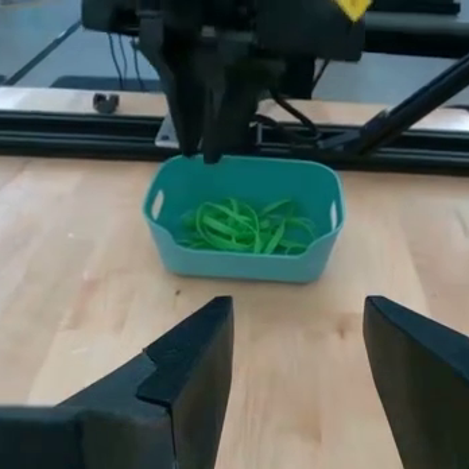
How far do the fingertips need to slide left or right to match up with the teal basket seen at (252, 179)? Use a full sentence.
The lateral shift required before the jaws line up with the teal basket is 1.9 centimetres left.
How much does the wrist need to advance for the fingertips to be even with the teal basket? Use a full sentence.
Only counting the approach direction, the teal basket is forward of the fingertip plane by 29.8 centimetres.
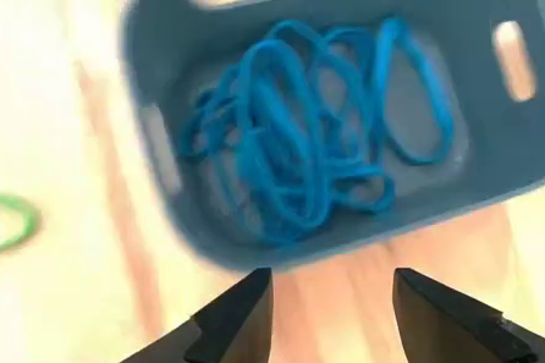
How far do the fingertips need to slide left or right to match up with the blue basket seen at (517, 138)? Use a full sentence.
The lateral shift required before the jaws line up with the blue basket is 8.3 centimetres right.
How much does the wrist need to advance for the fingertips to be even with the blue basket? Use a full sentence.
Only counting the approach direction, the blue basket is forward of the fingertip plane by 7.5 centimetres.
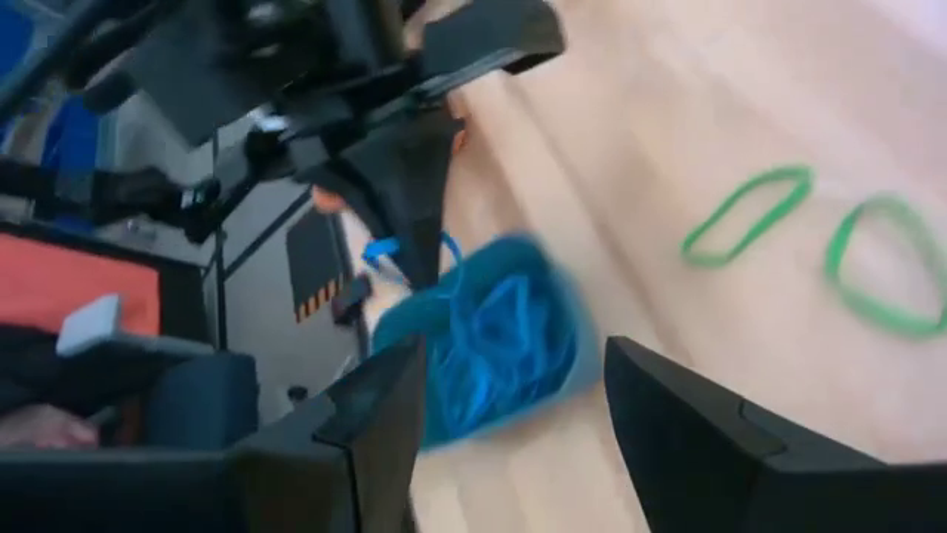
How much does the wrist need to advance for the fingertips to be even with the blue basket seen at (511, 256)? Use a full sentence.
Only counting the approach direction, the blue basket seen at (511, 256) is forward of the fingertip plane by 19.4 centimetres.
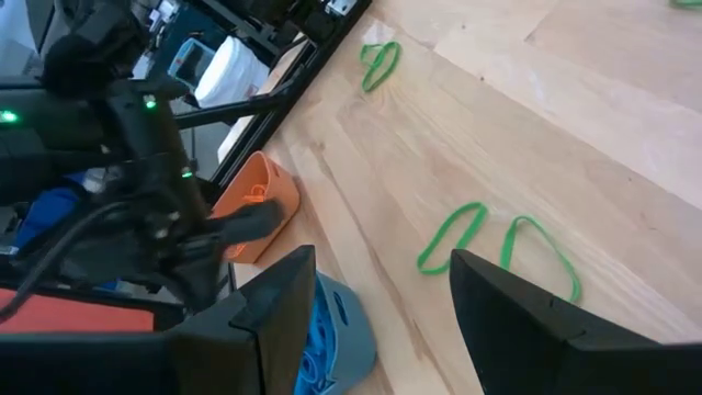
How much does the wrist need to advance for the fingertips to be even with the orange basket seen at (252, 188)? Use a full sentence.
Only counting the approach direction, the orange basket is forward of the fingertip plane by 40.0 centimetres.
